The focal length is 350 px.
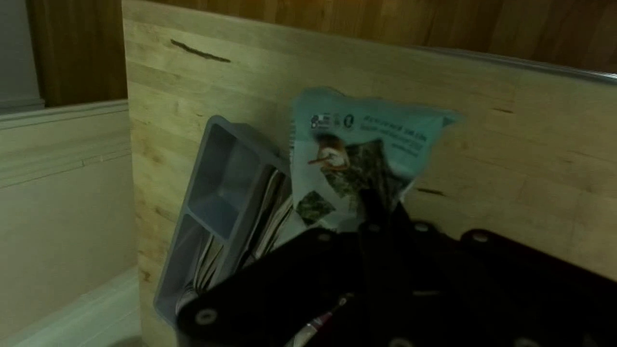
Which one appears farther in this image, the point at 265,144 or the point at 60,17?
the point at 60,17

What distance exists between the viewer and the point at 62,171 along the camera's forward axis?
60.37 inches

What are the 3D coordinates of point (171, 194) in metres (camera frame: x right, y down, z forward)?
(-0.178, 0.026, 0.451)

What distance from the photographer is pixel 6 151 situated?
4.388ft

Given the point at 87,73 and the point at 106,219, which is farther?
the point at 87,73

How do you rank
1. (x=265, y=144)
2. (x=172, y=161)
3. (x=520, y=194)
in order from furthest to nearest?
(x=172, y=161) > (x=265, y=144) > (x=520, y=194)

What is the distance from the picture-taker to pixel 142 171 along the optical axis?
0.466 metres

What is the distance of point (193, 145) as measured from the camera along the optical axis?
40.9 centimetres

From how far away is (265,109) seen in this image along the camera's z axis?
1.140ft

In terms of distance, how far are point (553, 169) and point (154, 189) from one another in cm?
43.4

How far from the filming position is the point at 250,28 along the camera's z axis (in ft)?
1.102

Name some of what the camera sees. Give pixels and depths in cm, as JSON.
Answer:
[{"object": "sachet", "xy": [354, 161], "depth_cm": 15.4}, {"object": "cutlery tray", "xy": [215, 212], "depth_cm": 38.6}]

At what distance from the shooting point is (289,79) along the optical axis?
326 mm

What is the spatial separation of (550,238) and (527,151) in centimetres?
6.6

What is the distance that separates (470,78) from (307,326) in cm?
21.8

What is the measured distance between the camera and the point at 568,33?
3.125 feet

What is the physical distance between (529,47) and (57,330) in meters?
1.639

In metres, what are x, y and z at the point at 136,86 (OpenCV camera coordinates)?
(-0.212, -0.107, 0.430)
